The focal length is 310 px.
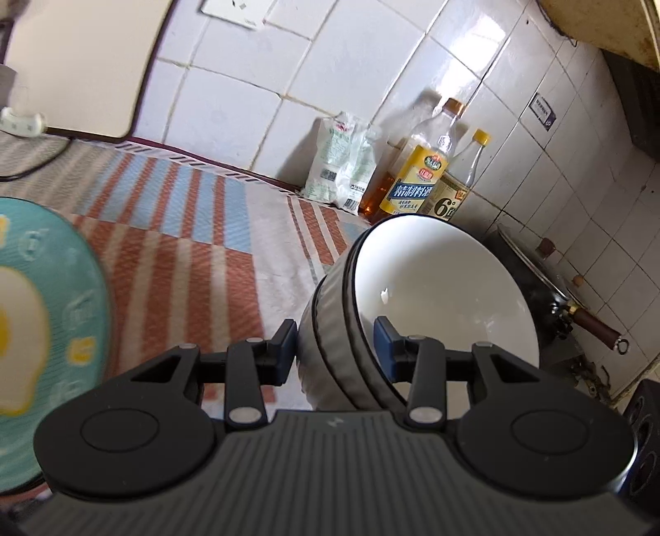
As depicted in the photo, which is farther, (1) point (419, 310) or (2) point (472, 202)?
(2) point (472, 202)

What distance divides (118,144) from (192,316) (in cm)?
30.3

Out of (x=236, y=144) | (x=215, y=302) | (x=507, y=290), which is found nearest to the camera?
(x=507, y=290)

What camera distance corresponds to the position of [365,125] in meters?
0.474

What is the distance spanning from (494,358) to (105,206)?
1.099 ft

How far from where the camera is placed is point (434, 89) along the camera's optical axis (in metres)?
0.459

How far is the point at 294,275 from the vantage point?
1.046ft

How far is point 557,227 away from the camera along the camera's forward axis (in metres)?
0.864

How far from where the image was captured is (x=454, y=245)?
0.170 meters

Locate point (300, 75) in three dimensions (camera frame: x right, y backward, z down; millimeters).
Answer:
(-47, -395, -262)

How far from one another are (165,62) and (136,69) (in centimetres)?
5.4

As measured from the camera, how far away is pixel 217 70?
0.354m

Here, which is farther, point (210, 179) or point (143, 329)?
point (210, 179)

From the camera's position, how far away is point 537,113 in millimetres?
540

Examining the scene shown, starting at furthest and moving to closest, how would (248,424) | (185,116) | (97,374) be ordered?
(185,116)
(97,374)
(248,424)

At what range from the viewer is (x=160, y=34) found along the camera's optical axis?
265mm

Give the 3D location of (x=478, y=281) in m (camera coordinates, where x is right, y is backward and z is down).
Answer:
(0.089, -0.172, 0.017)

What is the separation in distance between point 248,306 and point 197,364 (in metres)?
0.180

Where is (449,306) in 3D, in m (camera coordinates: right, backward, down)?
(0.071, -0.177, 0.032)

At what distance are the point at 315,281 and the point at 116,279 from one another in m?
0.201

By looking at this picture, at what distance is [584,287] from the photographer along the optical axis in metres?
0.908

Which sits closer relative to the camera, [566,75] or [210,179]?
[210,179]

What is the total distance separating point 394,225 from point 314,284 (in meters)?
0.184
